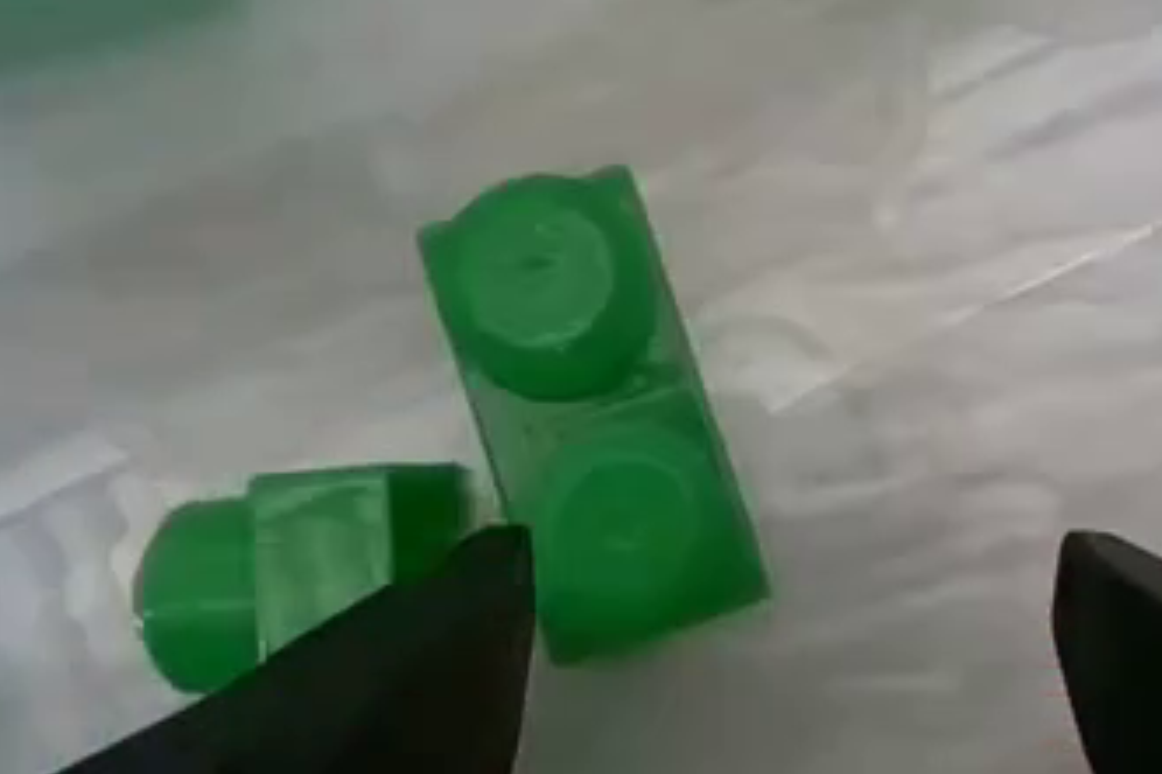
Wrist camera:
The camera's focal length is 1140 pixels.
Tell me the distance from the viewpoint to the green block at pixel x=558, y=309. Measure in centimeters. Answer: Approximately 13.9 centimeters.
What would the green block at pixel x=558, y=309 measure tip to tip? Measure in centimeters. Answer: Approximately 6.0 centimeters.
how wide the green block at pixel x=558, y=309 is? Measure in centimeters. Answer: Approximately 3.0 centimeters.
